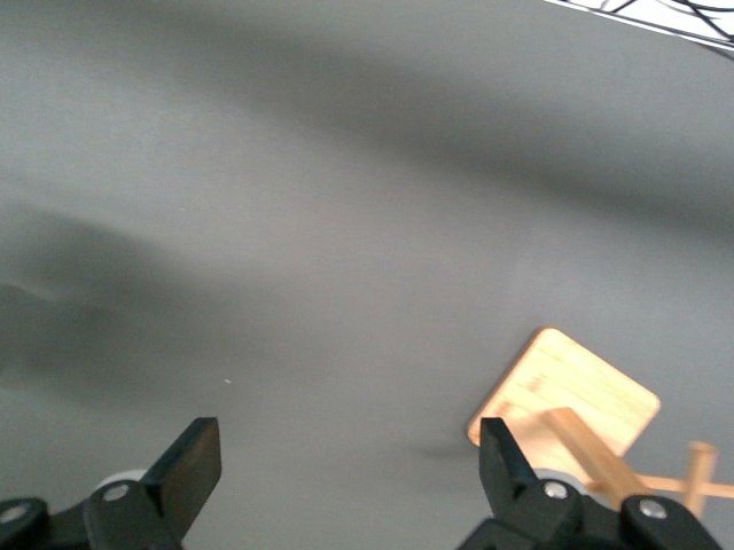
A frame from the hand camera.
Query: Find the real distance, not the image one, between the wooden rack near x=568, y=400 and the spot at x=397, y=287. In centimeters, please. Number only.
Result: 23.6
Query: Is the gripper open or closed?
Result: It is open.
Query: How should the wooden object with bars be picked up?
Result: Grip a bar firmly but gently.
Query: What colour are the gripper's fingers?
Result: The gripper's fingers are black.
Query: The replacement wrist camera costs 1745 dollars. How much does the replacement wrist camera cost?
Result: 1745 dollars
